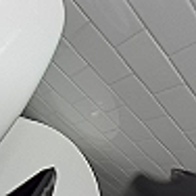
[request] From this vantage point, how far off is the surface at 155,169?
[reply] approx. 715 mm
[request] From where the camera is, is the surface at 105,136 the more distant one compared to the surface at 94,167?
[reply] no
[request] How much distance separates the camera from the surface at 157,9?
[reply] approx. 344 mm
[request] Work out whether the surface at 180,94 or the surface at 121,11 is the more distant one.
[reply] the surface at 180,94
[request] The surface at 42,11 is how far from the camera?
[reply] approx. 235 mm
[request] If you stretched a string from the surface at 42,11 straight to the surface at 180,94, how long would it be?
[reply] approx. 355 mm
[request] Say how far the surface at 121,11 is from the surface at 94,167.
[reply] approx. 696 mm
